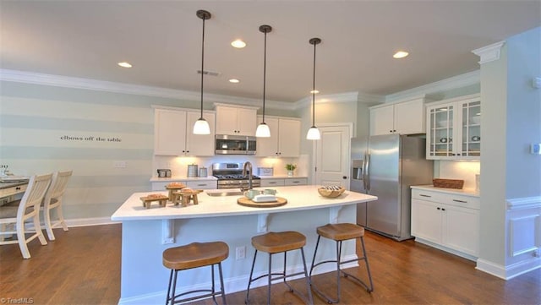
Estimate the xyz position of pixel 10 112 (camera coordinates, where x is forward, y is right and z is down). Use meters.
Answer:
(3.93, -4.18, -0.64)

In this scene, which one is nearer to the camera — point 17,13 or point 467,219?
point 17,13

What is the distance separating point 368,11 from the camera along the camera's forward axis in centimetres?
210

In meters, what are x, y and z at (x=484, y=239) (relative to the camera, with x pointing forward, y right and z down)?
(2.82, 2.47, 1.00)

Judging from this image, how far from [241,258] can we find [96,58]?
3181 mm

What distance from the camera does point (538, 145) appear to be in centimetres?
281

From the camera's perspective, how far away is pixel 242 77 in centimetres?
393

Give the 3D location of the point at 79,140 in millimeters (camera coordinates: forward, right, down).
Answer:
(4262, -3323, -206)

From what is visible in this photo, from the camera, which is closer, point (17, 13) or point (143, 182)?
point (17, 13)

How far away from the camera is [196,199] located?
85.5 inches

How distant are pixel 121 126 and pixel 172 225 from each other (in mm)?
3237

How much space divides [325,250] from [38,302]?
276 centimetres

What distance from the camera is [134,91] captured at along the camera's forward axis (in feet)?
14.9

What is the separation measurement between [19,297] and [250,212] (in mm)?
2258

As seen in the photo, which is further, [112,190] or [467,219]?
[112,190]

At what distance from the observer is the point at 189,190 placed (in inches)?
87.7

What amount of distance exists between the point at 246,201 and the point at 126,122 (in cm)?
347

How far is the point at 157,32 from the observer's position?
8.30ft

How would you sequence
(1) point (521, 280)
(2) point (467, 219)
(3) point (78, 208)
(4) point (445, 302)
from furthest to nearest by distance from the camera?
(3) point (78, 208) > (2) point (467, 219) > (1) point (521, 280) > (4) point (445, 302)

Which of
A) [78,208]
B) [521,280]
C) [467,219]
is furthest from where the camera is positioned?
[78,208]

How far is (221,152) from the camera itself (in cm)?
489

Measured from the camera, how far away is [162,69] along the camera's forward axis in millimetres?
3629

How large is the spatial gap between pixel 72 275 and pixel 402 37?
14.1 feet
